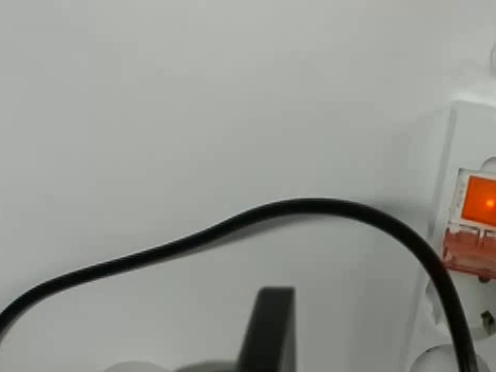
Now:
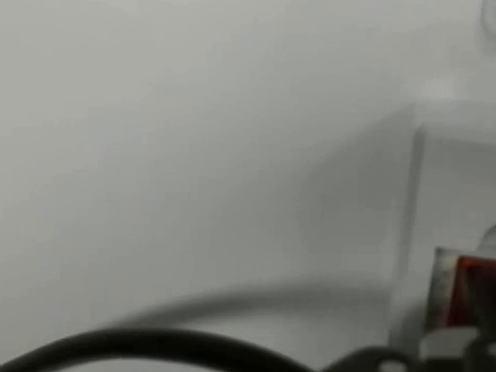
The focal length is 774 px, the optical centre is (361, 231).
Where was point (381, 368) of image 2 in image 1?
on the gripper
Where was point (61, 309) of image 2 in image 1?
[239, 203]
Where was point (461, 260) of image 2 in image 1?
[471, 177]
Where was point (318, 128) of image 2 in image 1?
[396, 111]
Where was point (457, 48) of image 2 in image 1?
[474, 74]
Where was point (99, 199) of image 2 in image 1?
[270, 141]
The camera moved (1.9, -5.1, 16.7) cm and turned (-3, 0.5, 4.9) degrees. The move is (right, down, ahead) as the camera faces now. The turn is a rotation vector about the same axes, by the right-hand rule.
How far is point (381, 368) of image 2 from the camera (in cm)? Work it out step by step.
Match in image 1: it moves with the camera, so can't triangulate
Depth by eye ≈ 11.9 cm
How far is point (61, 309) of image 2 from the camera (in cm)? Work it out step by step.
Match in image 1: (239, 203)
Lens distortion: small
Corrected for the turn = (239, 203) rotated by (3, -0.5, -4.9) degrees = (228, 173)
Shift in x = 228 − 61 = 167 px
Pixels from centre = 228 − 361 = -133 px
Depth = (focal length × move right − pixels from centre × move ahead) ÷ shift = (774 × 1.9 − (-133) × 16.7) ÷ 167 = (1470.6 − (-2221.1)) ÷ 167 = 3691.7 ÷ 167 = 22.1 cm
